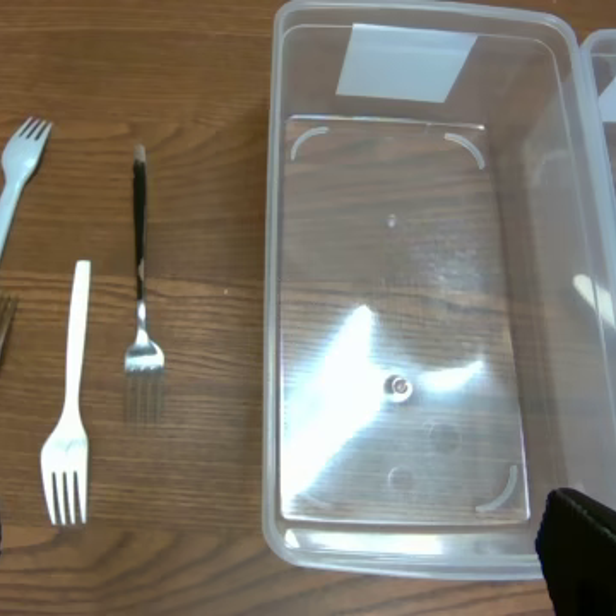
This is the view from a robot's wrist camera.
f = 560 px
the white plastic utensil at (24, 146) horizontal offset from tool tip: Left by 7.0 in
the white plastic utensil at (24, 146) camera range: 15.6 in
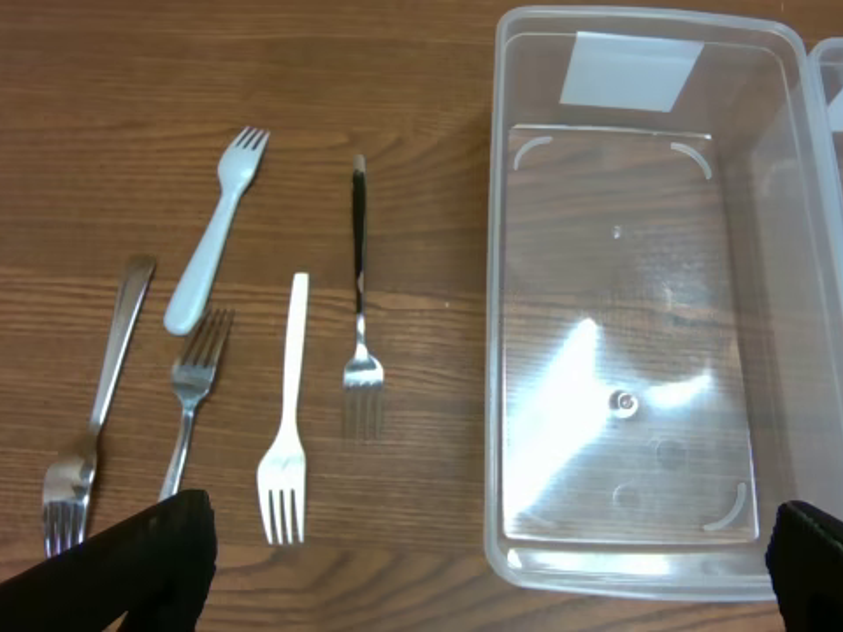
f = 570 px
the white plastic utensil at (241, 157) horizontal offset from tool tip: Left by 7.0 in
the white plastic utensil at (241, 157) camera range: 15.6 in
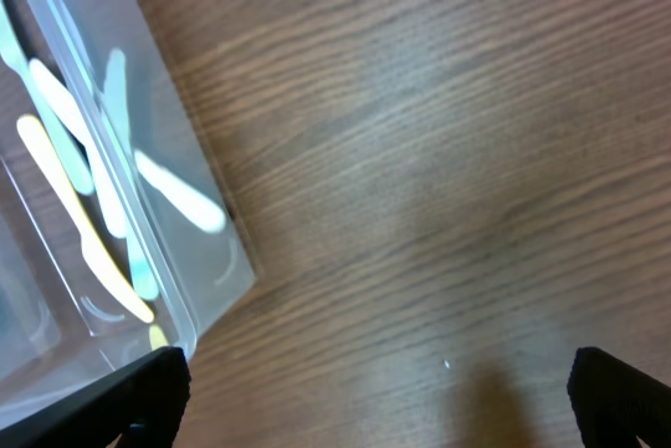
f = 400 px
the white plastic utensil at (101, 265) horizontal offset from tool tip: Left by 8.2 in
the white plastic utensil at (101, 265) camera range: 11.9 in
